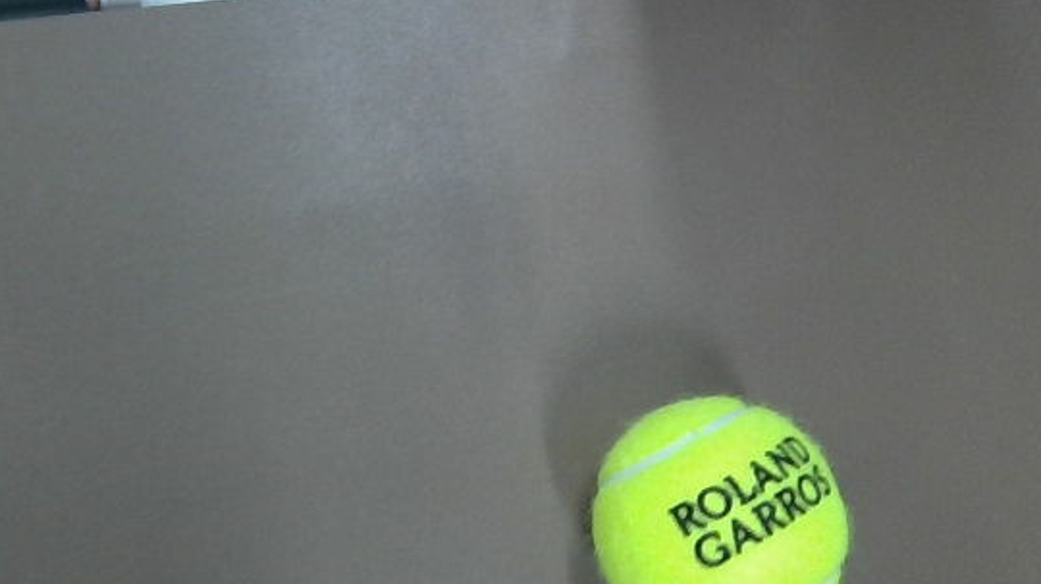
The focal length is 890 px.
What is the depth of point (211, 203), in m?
0.288
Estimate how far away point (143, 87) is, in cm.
29.3
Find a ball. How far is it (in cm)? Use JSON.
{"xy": [720, 511], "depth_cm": 22.9}
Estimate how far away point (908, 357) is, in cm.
30.2
